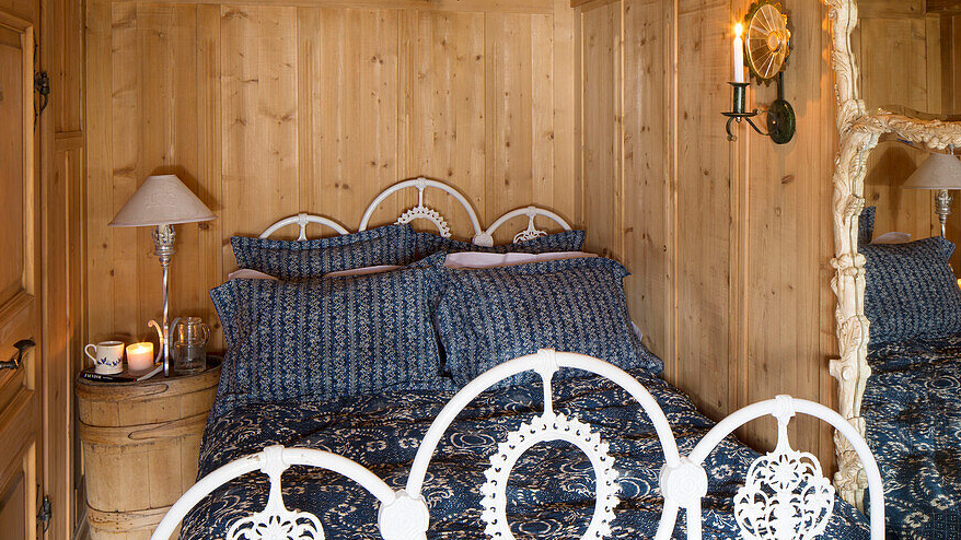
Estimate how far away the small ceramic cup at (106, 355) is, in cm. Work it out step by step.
Opposite edges: (83, 348), (124, 348)
Actual span ≈ 14.0 cm
Span in pixels = 124 − 83 = 41 px
Focal length ≈ 940 px
Depth = focal length × actual span ÷ span in pixels = 940 × 14.0 ÷ 41 = 321.0 cm
